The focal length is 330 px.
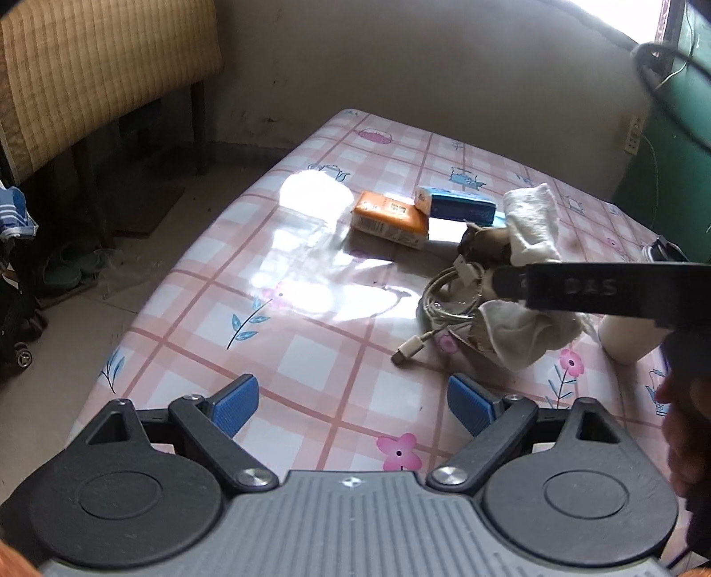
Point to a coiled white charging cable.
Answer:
(444, 306)

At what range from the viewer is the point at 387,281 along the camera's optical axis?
0.929 ft

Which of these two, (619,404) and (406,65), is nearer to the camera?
(619,404)

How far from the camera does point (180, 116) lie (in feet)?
3.191

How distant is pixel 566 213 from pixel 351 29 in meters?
0.878

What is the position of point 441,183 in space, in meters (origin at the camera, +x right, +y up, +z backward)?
(0.117, 0.162, -0.421)

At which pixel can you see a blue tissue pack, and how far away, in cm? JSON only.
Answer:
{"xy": [457, 206], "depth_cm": 29.2}

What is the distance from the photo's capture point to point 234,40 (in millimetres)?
827

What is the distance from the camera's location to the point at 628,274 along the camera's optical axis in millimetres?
103

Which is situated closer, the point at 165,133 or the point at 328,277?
the point at 328,277

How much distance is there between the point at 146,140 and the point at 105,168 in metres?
0.213

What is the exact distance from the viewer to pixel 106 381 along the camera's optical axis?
0.170 meters

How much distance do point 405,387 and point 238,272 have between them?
0.515 feet

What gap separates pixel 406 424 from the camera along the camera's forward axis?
0.201m

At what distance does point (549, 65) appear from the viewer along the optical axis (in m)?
0.737

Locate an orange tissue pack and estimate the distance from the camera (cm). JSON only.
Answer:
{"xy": [391, 218], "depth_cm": 30.0}

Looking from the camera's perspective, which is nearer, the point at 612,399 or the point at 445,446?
the point at 445,446

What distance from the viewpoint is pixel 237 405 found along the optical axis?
11.8 centimetres

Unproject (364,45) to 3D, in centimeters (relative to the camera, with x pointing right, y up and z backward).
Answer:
(3.1, 83.0, -82.7)

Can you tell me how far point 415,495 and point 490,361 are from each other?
213 mm

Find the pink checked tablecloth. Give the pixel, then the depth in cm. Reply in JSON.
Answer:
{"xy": [310, 355], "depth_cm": 22.0}
